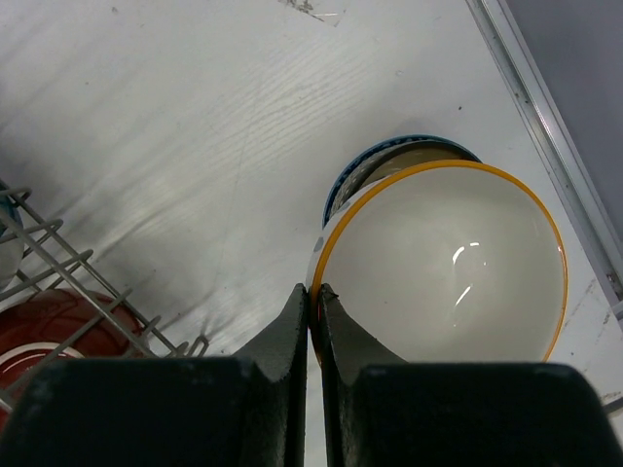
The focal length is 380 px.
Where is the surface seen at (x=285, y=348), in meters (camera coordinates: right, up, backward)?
(-0.008, -0.025, -0.086)

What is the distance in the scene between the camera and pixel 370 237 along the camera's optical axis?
0.548ft

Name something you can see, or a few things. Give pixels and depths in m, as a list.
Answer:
- yellow-rimmed bowl (448, 263): 0.180 m
- blue-rimmed bowl (389, 154): 0.220 m

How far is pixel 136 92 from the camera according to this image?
0.277m

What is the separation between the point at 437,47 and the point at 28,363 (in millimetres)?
326

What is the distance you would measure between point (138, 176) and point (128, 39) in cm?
9.7

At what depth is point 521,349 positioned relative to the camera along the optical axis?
0.171 metres

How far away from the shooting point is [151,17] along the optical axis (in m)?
0.263

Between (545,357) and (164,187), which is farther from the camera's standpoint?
(164,187)

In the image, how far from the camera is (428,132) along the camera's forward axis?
11.33 inches

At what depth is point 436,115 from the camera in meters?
0.284

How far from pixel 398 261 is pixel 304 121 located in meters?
0.154

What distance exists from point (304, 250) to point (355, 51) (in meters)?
0.154

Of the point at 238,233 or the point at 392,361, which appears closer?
the point at 392,361

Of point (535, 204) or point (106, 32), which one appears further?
point (106, 32)

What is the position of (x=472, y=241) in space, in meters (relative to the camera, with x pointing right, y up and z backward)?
(0.071, -0.001, -0.177)

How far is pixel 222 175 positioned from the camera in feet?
0.971

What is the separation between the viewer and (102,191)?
0.299 m
